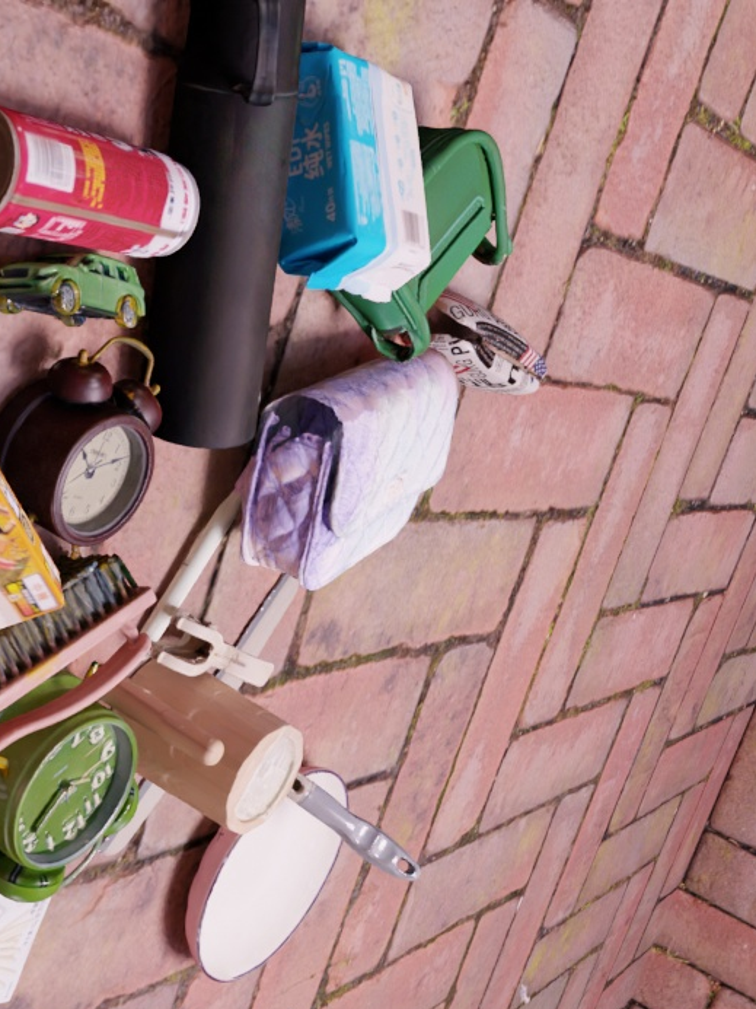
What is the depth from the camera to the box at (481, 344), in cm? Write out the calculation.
Opposite edges: (431, 312), (540, 385)
Real size parallel to the image plane ~ 9.9 cm
Size in pixels = sqrt((540 - 431)**2 + (385 - 312)**2) = 131 px
Focal length ~ 1340 px
Distance from the camera = focal length * real size / size in pixels = 1340 * 9.9 / 131 = 101.3 cm
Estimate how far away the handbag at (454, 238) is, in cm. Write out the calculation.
Opposite edges: (491, 135), (378, 350)
Real size parallel to the image plane ~ 15.7 cm
Size in pixels = sqrt((491 - 378)**2 + (350 - 135)**2) = 243 px
Distance from the camera = focal length * real size / size in pixels = 1340 * 15.7 / 243 = 86.6 cm
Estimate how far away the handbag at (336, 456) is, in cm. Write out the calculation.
Opposite edges: (439, 354), (248, 564)
Real size parallel to the image plane ~ 19.1 cm
Size in pixels = sqrt((439 - 248)**2 + (564 - 354)**2) = 284 px
Distance from the camera = focal length * real size / size in pixels = 1340 * 19.1 / 284 = 90.1 cm
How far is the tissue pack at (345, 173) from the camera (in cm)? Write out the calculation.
Opposite edges: (375, 65), (350, 294)
Real size parallel to the image plane ~ 13.2 cm
Size in pixels = sqrt((375 - 350)**2 + (294 - 65)**2) = 230 px
Distance from the camera = focal length * real size / size in pixels = 1340 * 13.2 / 230 = 76.9 cm
